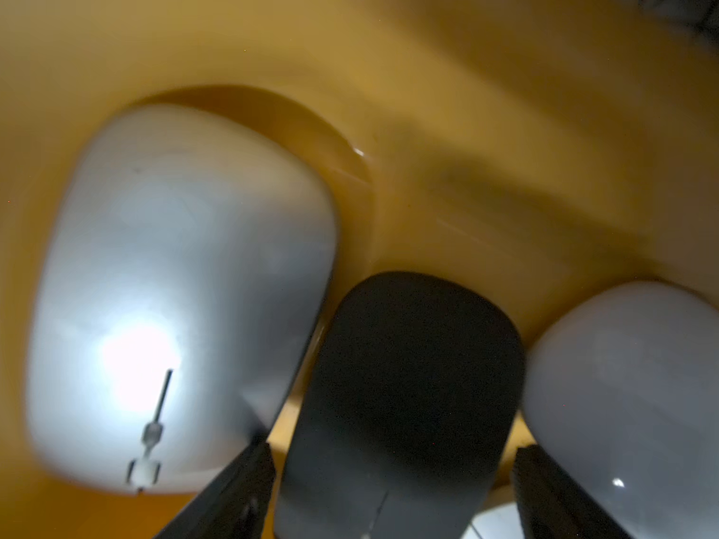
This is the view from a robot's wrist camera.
Give the sideways, vertical and forward/back distances from the fingertips to the white mouse at pixel (x=193, y=246). Reply in plain English.
Answer: The move is 1.8 in to the left, 2.5 in up and 0.1 in forward.
